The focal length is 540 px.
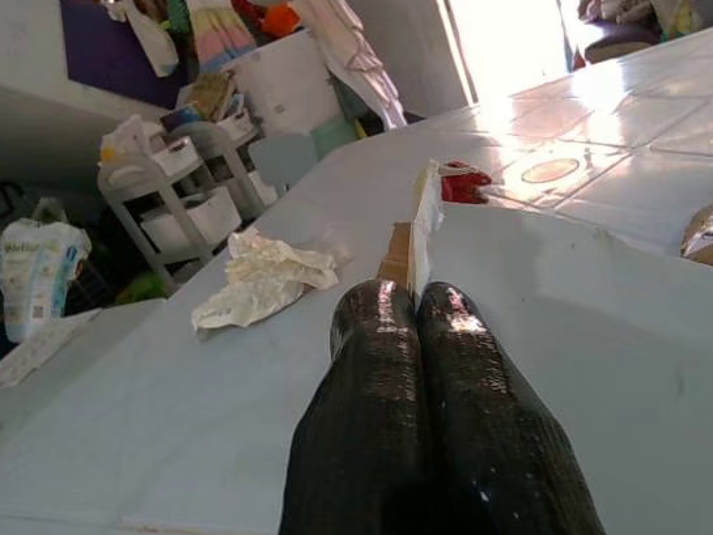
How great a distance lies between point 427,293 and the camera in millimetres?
91

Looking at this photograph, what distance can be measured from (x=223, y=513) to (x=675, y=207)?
0.980ft

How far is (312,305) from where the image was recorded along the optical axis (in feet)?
1.298

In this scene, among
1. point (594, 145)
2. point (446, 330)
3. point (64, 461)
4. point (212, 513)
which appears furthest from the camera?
point (594, 145)

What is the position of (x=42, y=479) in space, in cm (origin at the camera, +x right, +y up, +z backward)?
(-19.1, -12.9, -32.9)

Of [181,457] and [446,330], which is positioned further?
[181,457]

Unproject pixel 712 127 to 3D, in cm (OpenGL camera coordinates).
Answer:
(26.9, 10.6, -39.2)

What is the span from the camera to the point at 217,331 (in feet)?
1.393

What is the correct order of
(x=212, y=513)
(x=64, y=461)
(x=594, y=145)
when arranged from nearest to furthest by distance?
(x=212, y=513) → (x=64, y=461) → (x=594, y=145)

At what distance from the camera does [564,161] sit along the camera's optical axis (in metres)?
0.453

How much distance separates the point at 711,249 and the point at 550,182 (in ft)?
0.632

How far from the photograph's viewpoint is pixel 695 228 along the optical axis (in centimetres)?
26.8

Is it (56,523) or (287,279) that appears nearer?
(56,523)

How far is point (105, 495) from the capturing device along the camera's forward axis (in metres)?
0.289

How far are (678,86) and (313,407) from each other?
570mm

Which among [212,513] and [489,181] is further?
[489,181]

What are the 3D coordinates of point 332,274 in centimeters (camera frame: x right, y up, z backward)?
(-1.9, -0.5, -42.2)

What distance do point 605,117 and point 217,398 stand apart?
1.449ft

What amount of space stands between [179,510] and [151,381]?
158 mm

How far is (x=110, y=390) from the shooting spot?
0.406m

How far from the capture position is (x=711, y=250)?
0.794ft

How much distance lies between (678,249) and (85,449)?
1.202 feet

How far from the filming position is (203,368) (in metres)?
0.376
